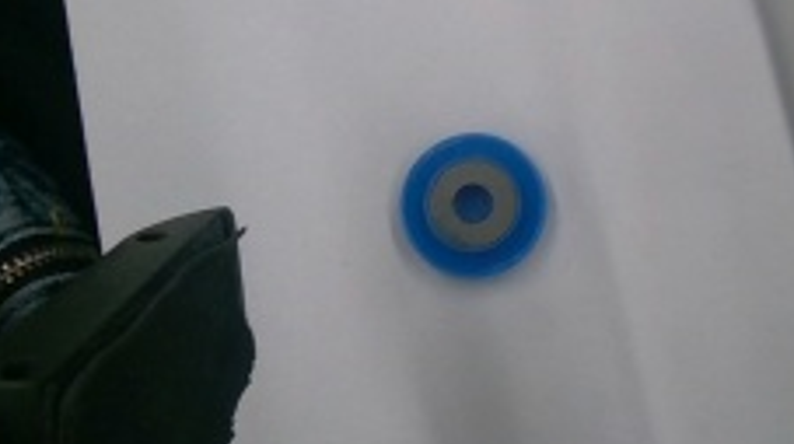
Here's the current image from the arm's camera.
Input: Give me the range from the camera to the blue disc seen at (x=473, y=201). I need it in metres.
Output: 0.153 m
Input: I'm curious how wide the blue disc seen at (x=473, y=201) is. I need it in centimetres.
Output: 2.8 cm
